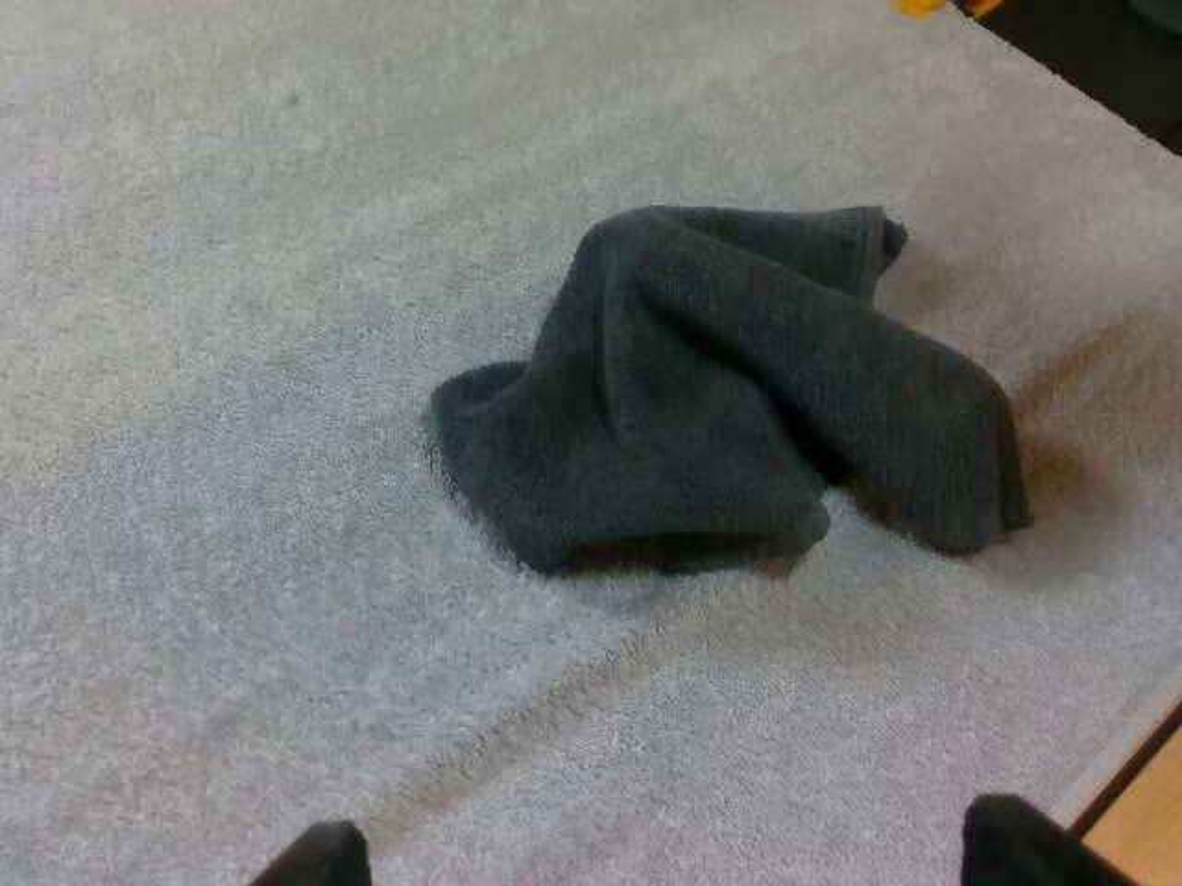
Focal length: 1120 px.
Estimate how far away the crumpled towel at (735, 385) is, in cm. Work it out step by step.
Real size ≈ 21.5 cm
Edge pixels: (433, 406), (983, 369)
Apparent size = √((983 - 433)² + (406 - 369)²) = 551 px
Depth = focal length · real size / apparent size = 1120 · 21.5 / 551 = 43.7 cm
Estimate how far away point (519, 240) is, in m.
0.510
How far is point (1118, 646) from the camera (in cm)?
43.1
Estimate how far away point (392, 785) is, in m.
0.364
